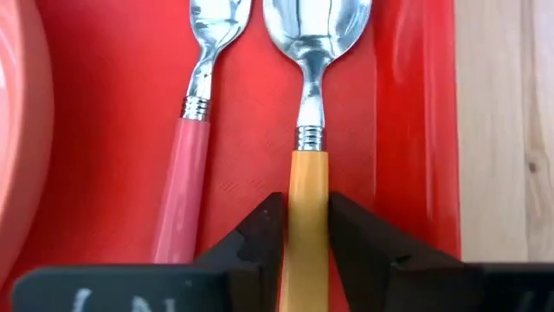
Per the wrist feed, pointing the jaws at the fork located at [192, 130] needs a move up.
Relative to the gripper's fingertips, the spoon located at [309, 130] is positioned 0.00 metres right, 0.03 metres up and 0.00 metres forward.
